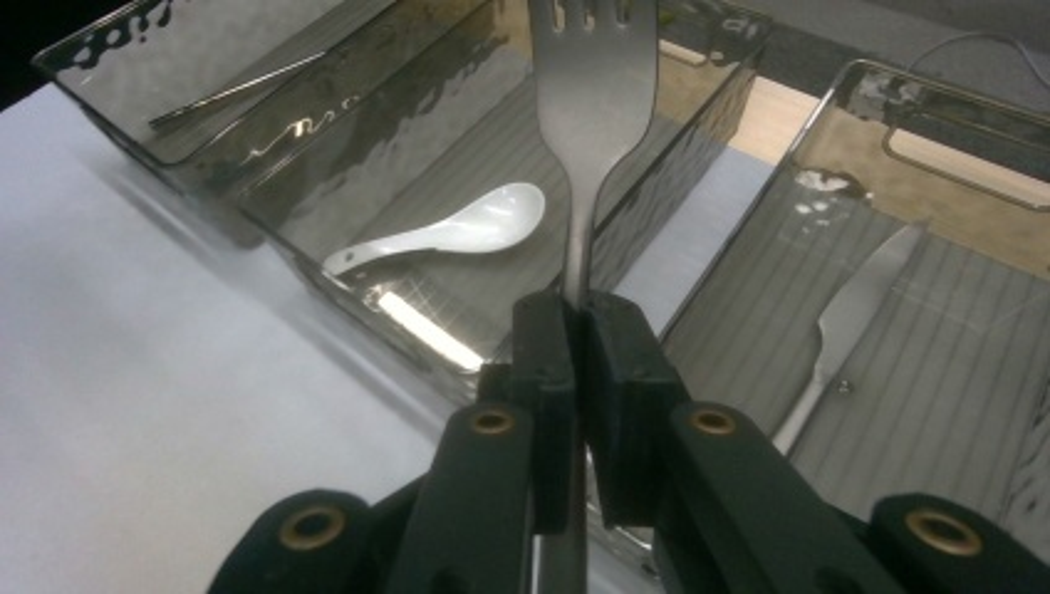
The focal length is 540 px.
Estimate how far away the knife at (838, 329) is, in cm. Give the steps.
Physical size ≈ 2.3 cm
Endpoints: (818, 317), (858, 341)
Apparent size = √((858 - 818)² + (341 - 317)²) = 47 px
Depth = focal length × physical size / apparent size = 540 × 2.3 / 47 = 26.4 cm
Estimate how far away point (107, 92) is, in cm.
35.7
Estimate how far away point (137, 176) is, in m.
0.374
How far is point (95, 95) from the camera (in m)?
0.352
